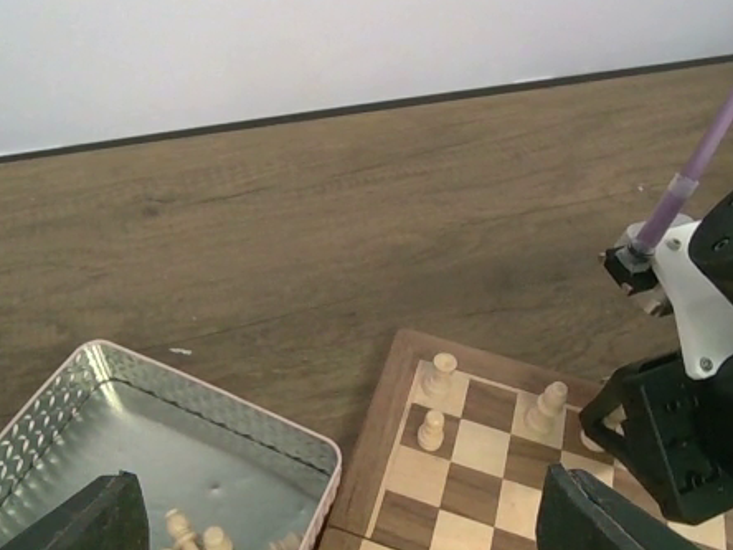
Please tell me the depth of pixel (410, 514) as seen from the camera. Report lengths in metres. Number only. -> 0.352
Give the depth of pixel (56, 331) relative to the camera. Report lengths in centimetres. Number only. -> 44.0
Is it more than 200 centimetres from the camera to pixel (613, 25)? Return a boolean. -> false
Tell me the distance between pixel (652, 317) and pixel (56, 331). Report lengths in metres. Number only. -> 0.435
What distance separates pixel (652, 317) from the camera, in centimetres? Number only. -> 49.4
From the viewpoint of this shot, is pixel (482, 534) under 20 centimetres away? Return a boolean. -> false
